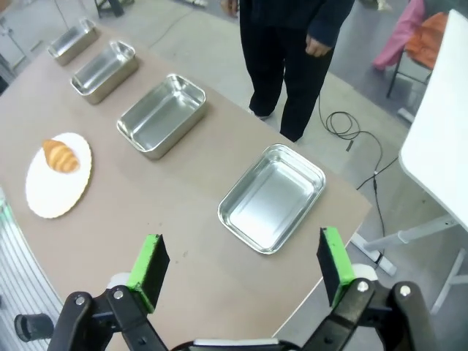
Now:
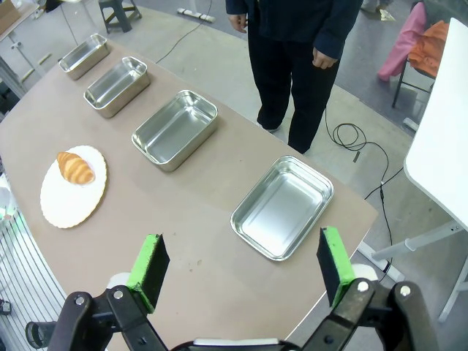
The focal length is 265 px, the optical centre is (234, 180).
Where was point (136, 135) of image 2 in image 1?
[121, 122]
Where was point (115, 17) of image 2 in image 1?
[107, 2]
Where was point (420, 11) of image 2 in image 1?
[419, 1]
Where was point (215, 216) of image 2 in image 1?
[202, 206]
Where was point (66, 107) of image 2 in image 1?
[52, 94]
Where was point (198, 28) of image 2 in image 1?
[191, 13]
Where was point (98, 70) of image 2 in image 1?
[86, 55]
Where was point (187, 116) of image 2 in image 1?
[175, 101]
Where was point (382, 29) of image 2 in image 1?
[378, 18]
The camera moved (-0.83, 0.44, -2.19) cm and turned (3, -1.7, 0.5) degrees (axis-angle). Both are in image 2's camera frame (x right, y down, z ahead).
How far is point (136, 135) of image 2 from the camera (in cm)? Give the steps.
Match in image 1: (121, 122)
Lens distortion: too large to triangulate
Estimated depth ≈ 56.9 cm
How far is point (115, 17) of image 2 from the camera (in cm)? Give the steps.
Match in image 1: (107, 2)
Lens distortion: too large to triangulate
Estimated depth ≈ 237.5 cm
